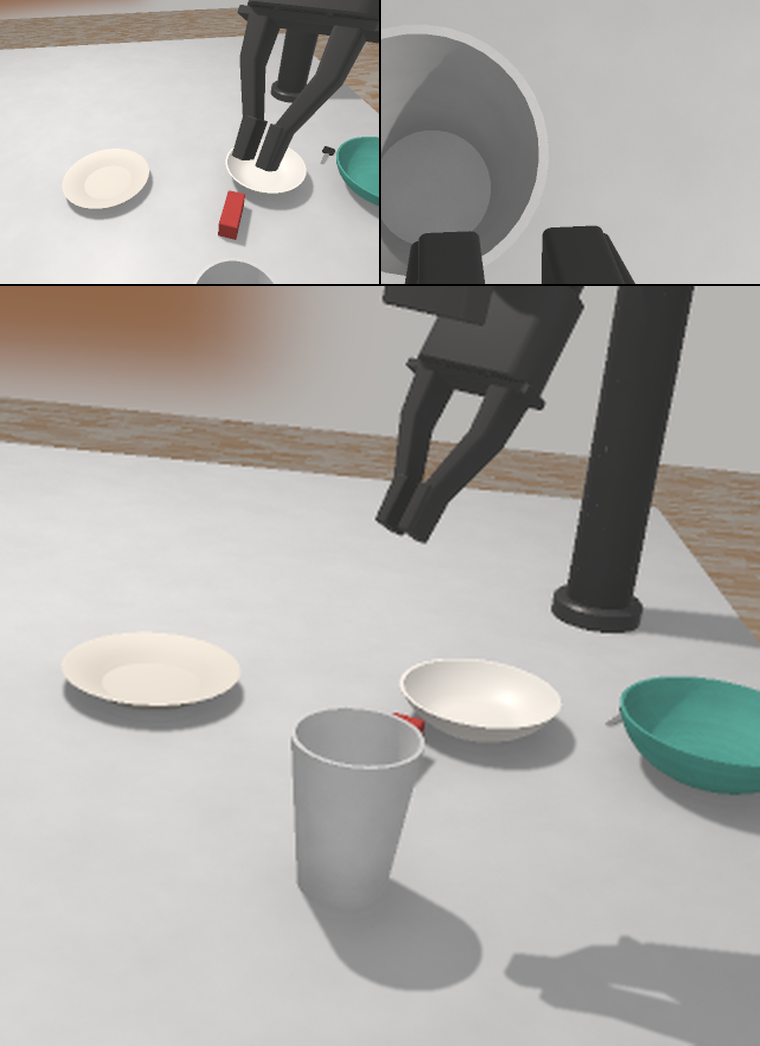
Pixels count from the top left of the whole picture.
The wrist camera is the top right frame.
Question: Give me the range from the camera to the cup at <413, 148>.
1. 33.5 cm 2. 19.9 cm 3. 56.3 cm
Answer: 1.

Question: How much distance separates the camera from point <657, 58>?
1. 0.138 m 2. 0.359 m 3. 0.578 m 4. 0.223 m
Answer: 2.

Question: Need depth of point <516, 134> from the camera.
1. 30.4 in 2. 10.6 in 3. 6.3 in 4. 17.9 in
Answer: 2.

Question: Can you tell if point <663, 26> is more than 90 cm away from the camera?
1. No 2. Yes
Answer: 1.

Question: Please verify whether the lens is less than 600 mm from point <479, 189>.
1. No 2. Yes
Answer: 2.

